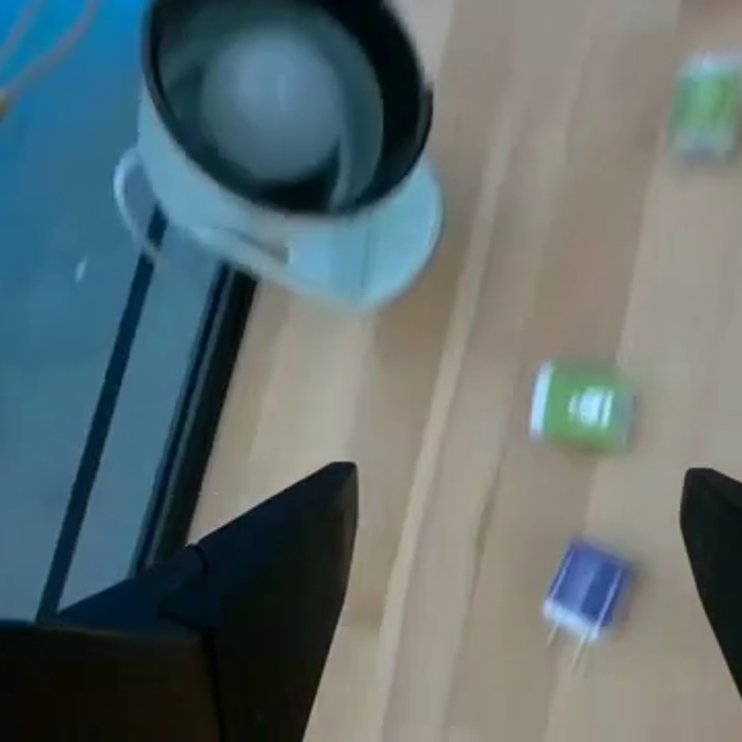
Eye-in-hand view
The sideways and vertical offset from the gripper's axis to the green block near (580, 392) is 4 cm to the right and 5 cm down.
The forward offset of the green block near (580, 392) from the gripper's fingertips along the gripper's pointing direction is 17 cm.
